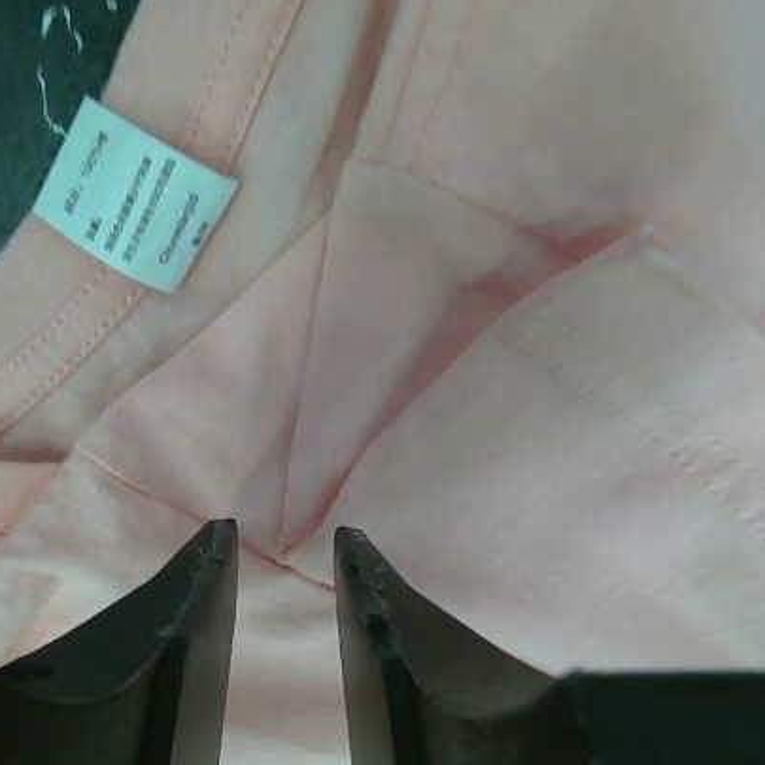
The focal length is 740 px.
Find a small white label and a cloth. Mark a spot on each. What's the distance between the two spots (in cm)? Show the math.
Small white label: at (136, 203), depth ≈ 14.0 cm
Cloth: at (531, 310), depth ≈ 13.9 cm
Gap in the image plane ≈ 7.8 cm
Depth gap = 14.0 - 13.9 = 0.1 cm
Straight-line distance = √(gap in the image plane² + depth gap²) = √(7.8² + 0.1²) = 7.8 cm
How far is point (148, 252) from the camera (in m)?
0.14
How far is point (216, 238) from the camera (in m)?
0.14
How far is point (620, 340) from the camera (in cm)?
14.0
